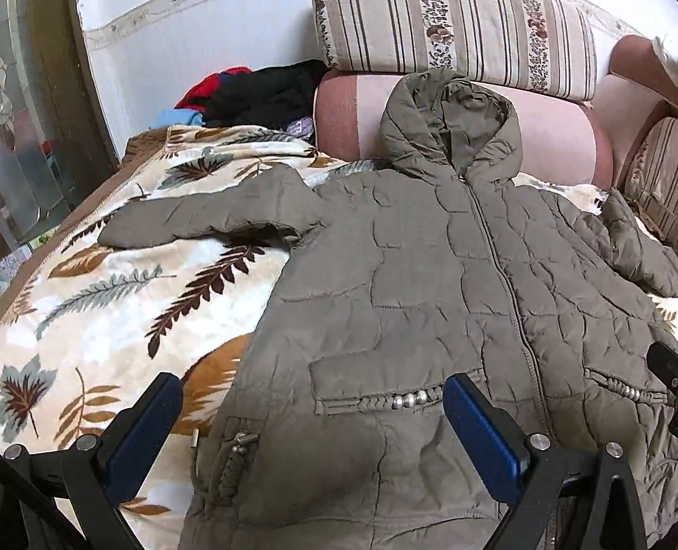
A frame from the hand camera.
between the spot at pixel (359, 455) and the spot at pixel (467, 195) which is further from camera The spot at pixel (467, 195) sits farther back.
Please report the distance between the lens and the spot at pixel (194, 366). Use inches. Approximately 10 inches.
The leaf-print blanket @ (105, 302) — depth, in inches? Close to 13 inches.
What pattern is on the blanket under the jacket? The blanket has a pattern of brown, orange and grey-green leaves on a cream background.
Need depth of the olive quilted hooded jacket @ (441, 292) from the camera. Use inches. 12 inches.
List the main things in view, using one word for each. Jacket, blanket, cushions, clothes, door, gripper
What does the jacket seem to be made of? The jacket seems to be made of padded, quilted fabric.
